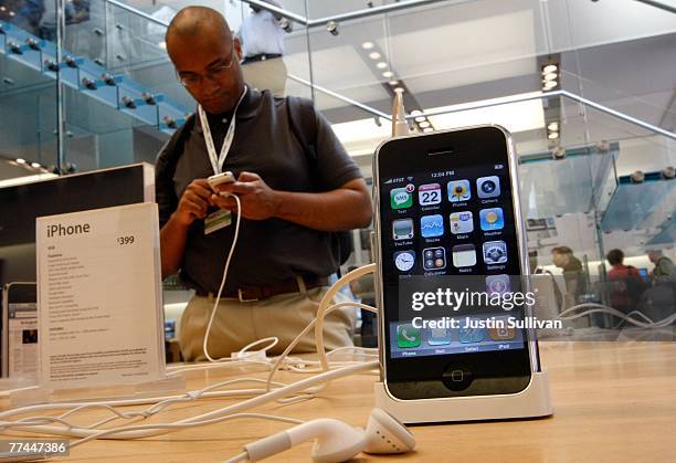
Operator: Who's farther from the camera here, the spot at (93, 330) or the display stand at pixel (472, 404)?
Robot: the spot at (93, 330)
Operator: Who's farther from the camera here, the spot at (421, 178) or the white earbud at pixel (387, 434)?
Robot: the spot at (421, 178)
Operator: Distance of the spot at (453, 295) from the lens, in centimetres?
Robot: Approximately 39.4 centimetres.
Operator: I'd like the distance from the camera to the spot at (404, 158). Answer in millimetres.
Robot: The camera is 421 millimetres from the spot at (404, 158).
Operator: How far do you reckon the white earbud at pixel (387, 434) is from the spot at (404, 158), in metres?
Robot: That's roughly 0.139 metres.
